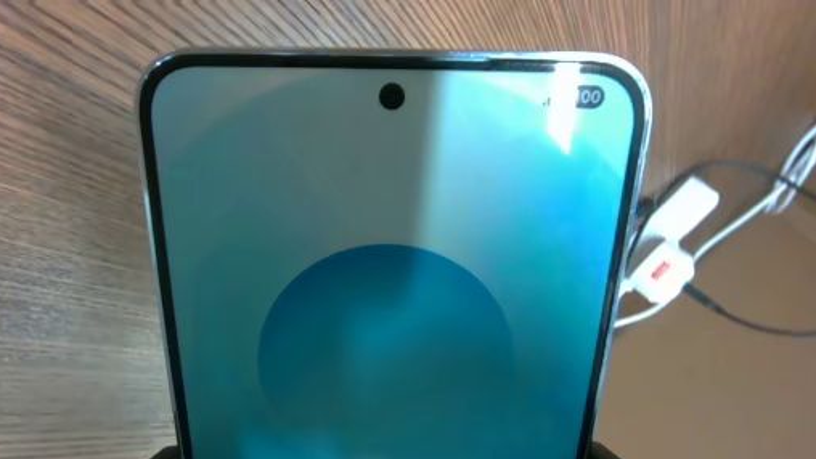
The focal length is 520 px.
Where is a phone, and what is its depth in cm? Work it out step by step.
Position in the image: (389, 191)
Endpoints: (163, 314), (614, 314)
Span in pixels = 614 - 163 = 451 px
Physical span ≈ 6.7 cm
Distance from the camera = focal length × physical span / span in pixels = 520 × 6.7 / 451 = 7.7 cm
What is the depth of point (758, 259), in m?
0.773
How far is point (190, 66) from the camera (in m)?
0.067
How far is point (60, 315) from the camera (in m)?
0.156
